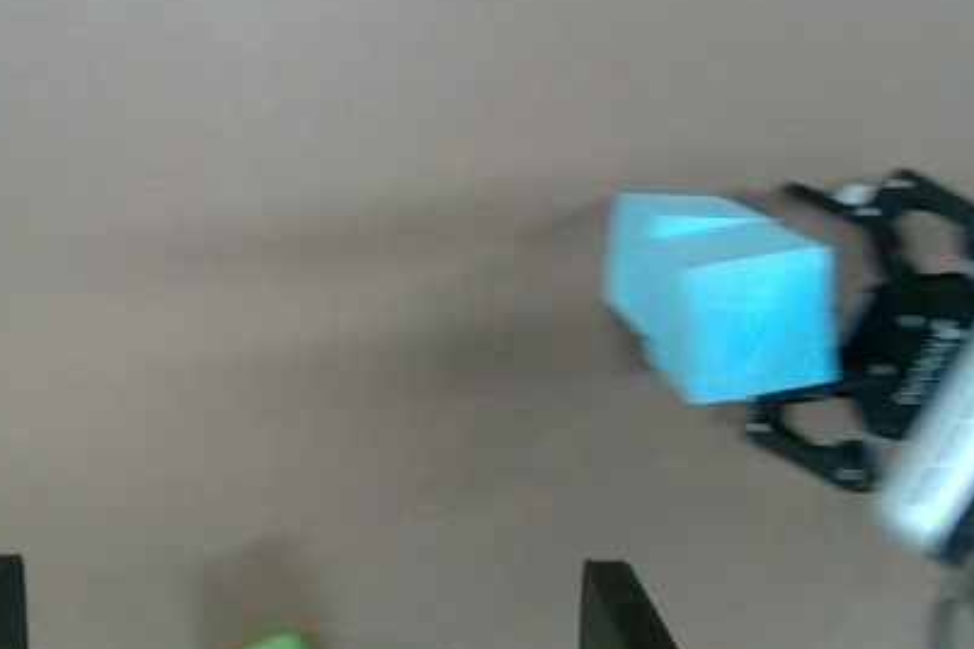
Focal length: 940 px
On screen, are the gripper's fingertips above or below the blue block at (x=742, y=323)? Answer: below
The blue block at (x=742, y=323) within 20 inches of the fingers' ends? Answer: yes
